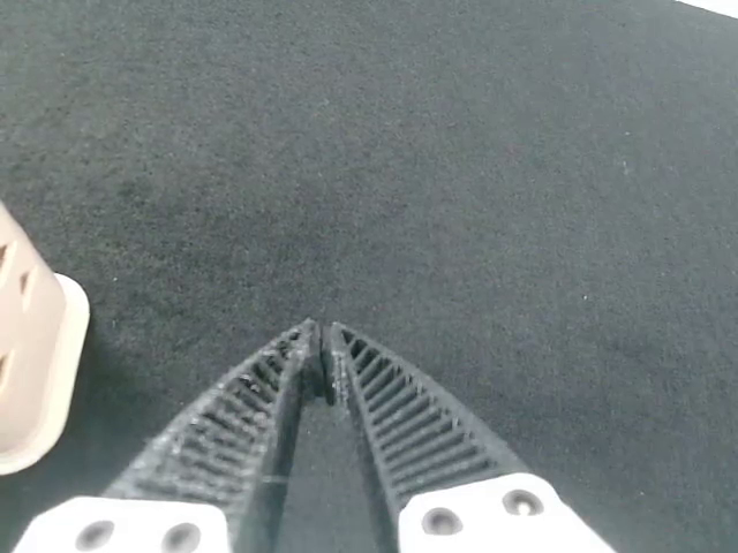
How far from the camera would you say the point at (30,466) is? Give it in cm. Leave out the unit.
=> 17.7
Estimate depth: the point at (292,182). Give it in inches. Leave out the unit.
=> 9.5
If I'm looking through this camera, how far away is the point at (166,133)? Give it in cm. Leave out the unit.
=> 24.4
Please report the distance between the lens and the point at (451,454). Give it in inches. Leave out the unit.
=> 3.5
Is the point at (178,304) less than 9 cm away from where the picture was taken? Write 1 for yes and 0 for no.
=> 0
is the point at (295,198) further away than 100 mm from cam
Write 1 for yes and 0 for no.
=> 1
